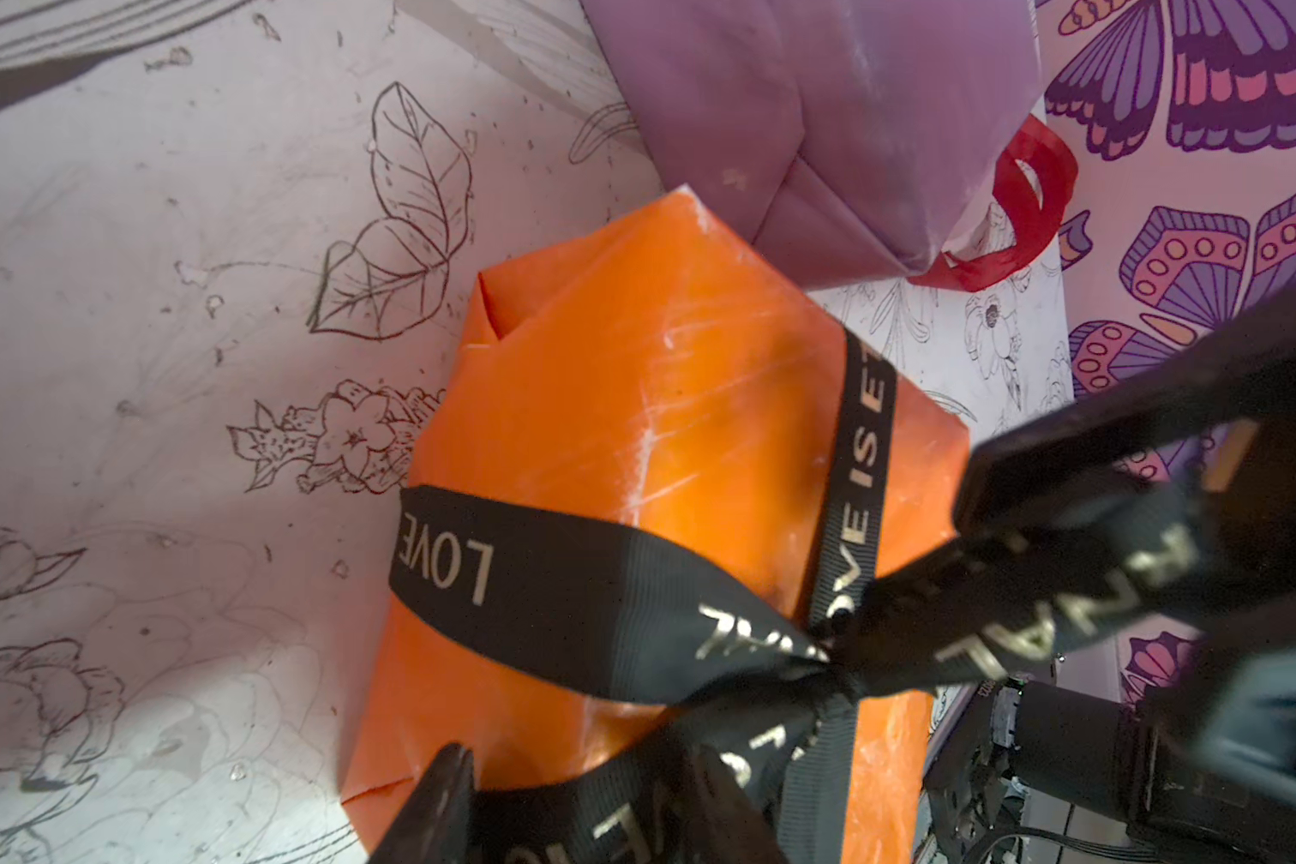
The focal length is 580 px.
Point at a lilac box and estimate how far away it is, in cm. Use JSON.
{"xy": [812, 79], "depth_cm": 15.3}
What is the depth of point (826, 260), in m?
0.183
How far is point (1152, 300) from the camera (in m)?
0.489
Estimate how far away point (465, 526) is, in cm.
11.2
